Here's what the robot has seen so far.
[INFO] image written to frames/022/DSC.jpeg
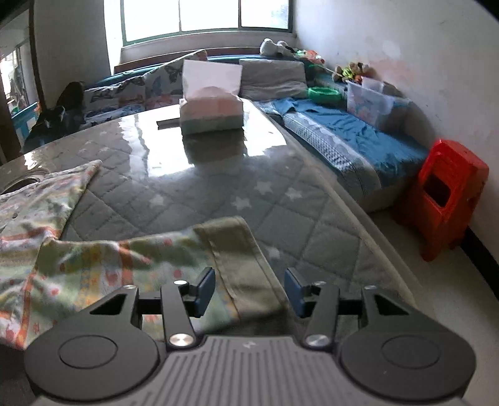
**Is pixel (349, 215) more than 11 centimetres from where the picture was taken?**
yes

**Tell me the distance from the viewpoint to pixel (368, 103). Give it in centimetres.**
127.7

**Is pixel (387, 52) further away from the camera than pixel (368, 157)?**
yes

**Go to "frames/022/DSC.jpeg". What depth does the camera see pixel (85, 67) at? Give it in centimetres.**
136.1

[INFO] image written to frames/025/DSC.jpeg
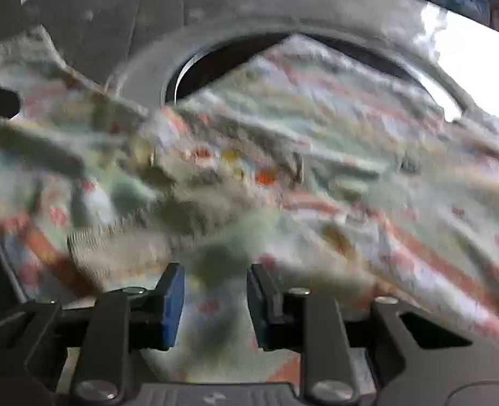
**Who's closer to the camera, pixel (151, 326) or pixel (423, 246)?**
pixel (151, 326)

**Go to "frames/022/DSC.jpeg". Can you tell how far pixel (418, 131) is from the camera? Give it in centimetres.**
118.6

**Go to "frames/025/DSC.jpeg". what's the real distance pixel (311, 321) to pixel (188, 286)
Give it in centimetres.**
10.3

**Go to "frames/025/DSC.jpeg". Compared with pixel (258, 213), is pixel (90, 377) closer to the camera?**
yes

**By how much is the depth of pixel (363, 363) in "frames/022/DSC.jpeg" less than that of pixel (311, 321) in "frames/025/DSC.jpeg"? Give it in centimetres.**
4.0

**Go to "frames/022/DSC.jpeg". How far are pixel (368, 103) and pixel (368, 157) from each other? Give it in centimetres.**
60.7

